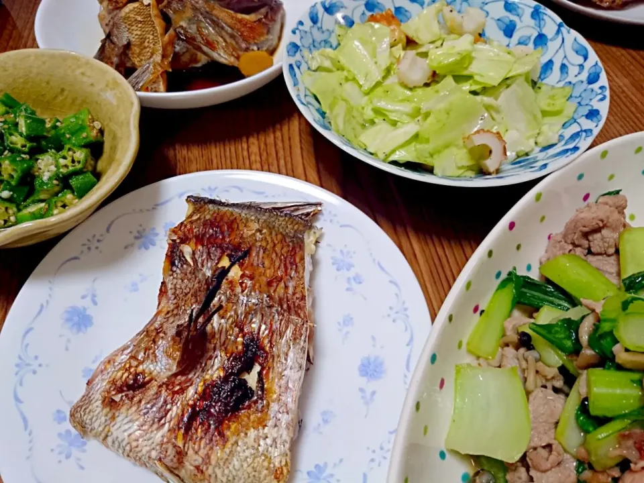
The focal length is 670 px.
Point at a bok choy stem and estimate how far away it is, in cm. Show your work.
Pixel: (492, 321)
Edge pixels: (477, 355), (511, 278)
Apparent span = √((511 - 477)² + (355 - 278)²) = 84 px
True span ≈ 4.5 cm
Depth = focal length · true span / apparent span = 670 · 4.5 / 84 = 35.9 cm
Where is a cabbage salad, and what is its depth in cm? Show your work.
Pixel: (436, 92)
Edge pixels: (309, 68), (571, 116)
Apparent span = √((571 - 309)² + (116 - 68)²) = 266 px
True span ≈ 18.7 cm
Depth = focal length · true span / apparent span = 670 · 18.7 / 266 = 47.1 cm
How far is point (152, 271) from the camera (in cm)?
43.0
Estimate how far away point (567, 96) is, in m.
0.468
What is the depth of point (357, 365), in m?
0.397
